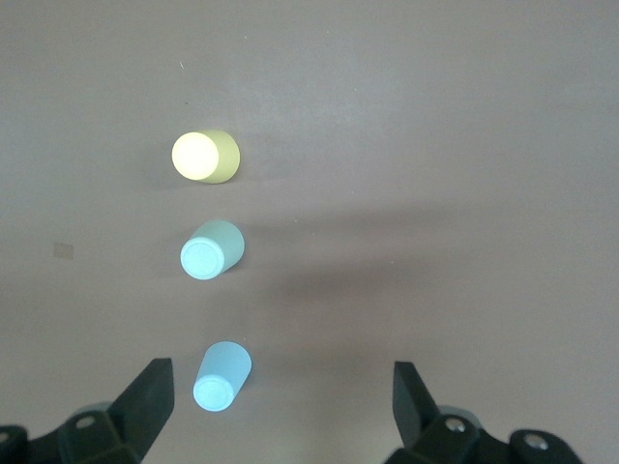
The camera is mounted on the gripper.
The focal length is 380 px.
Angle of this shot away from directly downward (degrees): 11 degrees
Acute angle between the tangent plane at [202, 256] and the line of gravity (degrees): 83 degrees
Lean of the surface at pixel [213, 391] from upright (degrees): 89 degrees
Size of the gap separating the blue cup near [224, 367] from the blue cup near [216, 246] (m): 0.14 metres
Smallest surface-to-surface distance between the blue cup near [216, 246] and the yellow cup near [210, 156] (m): 0.06 metres
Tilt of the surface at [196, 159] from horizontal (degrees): 2 degrees
